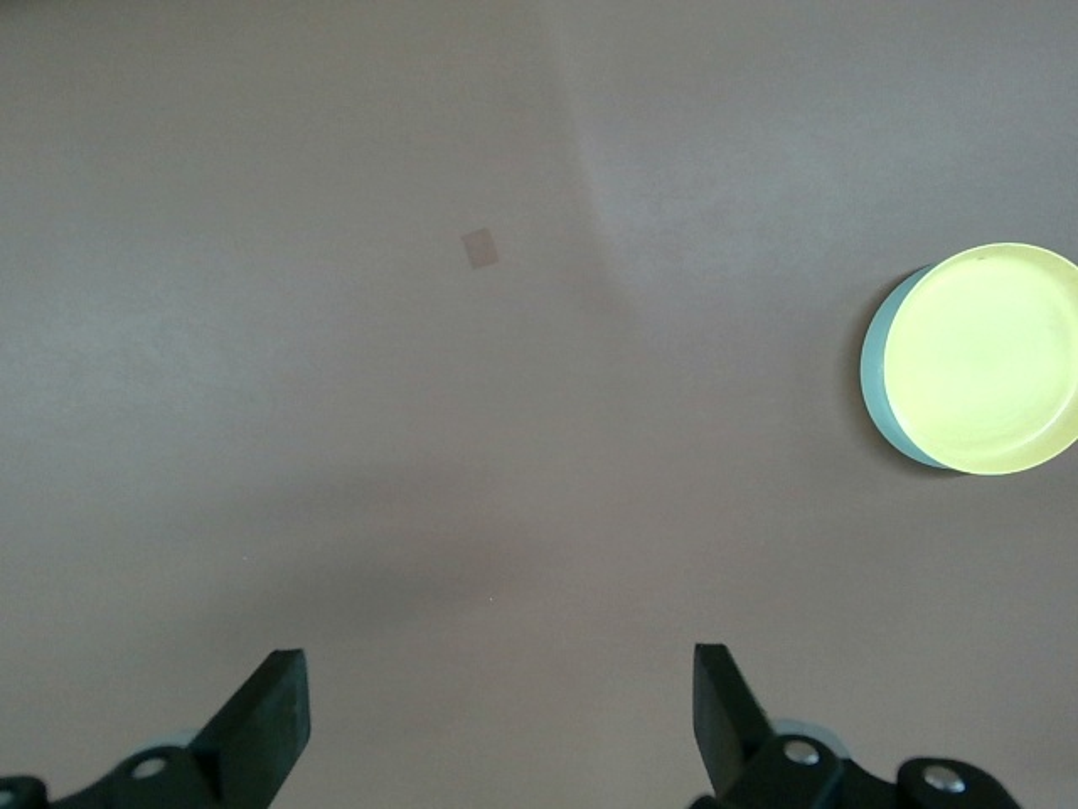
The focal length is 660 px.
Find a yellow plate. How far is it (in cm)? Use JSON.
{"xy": [982, 337], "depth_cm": 53.8}
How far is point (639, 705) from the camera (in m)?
0.59
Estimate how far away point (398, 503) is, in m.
0.57
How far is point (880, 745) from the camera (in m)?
0.59
